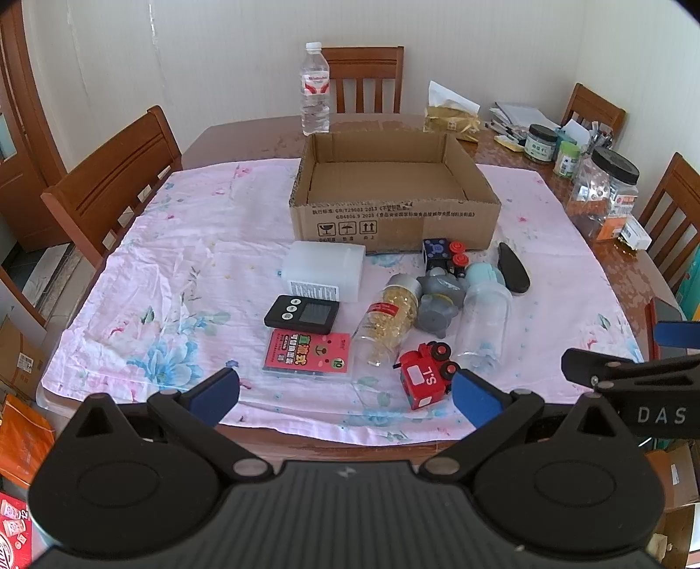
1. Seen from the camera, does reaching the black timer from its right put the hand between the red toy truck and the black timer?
yes
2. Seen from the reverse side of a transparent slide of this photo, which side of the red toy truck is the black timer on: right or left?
right
